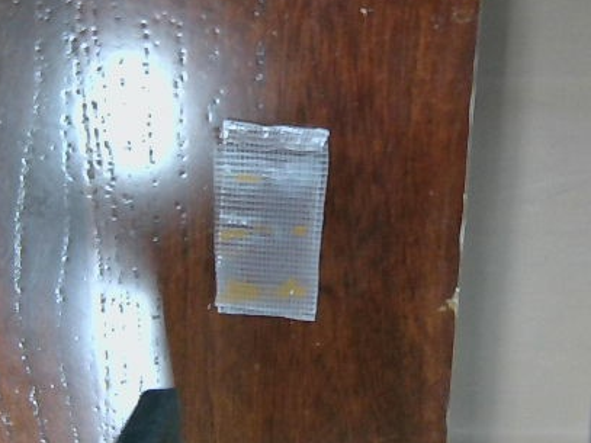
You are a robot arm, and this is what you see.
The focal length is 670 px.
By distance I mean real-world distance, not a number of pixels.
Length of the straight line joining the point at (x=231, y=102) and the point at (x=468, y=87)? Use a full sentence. The direct distance between the point at (x=231, y=102) and the point at (x=468, y=87) works out to 6.7cm.
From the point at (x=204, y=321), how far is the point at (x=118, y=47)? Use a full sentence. The Euclidean distance from the point at (x=204, y=321) to the point at (x=118, y=47) measures 8.7cm.
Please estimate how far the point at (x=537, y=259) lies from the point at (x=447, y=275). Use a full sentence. Going straight from the point at (x=537, y=259) to the point at (x=447, y=275) covers 23.5cm.
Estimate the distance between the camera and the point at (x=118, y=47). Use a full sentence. The point at (x=118, y=47) sits 18.8cm from the camera.
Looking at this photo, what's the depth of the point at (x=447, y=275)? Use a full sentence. The camera is separated from the point at (x=447, y=275) by 20.5cm.
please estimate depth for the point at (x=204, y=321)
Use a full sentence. The z-distance from the camera to the point at (x=204, y=321) is 21.4cm.
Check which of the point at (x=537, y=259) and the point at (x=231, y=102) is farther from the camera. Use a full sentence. Out of the point at (x=537, y=259) and the point at (x=231, y=102), the one further from the camera is the point at (x=537, y=259).
